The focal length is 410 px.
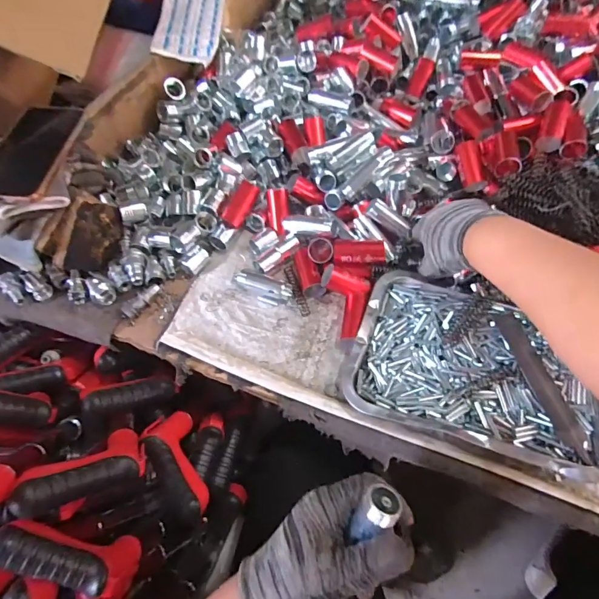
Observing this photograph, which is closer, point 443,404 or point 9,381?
point 443,404

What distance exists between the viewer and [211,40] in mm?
633

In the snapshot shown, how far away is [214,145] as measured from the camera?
0.59 m

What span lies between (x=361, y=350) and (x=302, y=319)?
3.55 inches

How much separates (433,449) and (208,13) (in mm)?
726

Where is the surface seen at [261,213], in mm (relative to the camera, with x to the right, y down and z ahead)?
(-53, -119, 568)

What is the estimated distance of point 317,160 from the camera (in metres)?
0.56

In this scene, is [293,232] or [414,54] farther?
[414,54]

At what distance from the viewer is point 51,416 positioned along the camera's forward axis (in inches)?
19.97

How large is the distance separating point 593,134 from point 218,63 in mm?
567

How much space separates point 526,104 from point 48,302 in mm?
718

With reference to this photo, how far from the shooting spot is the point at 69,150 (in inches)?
18.53

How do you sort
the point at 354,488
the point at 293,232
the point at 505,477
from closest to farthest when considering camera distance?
the point at 354,488, the point at 505,477, the point at 293,232

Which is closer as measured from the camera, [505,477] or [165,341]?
[505,477]

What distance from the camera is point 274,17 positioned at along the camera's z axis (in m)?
0.81

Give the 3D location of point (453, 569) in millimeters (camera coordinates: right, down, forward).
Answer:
(326, 573, 867)

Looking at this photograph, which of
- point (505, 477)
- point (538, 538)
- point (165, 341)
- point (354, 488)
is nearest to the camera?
point (354, 488)

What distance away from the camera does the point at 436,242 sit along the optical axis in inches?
17.75

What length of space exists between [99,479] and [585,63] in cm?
81.8

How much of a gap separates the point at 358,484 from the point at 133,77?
604 millimetres

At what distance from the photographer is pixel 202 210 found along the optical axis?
0.56 m

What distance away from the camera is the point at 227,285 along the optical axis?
0.54 m

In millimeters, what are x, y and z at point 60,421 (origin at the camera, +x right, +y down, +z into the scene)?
(-324, 165, 555)
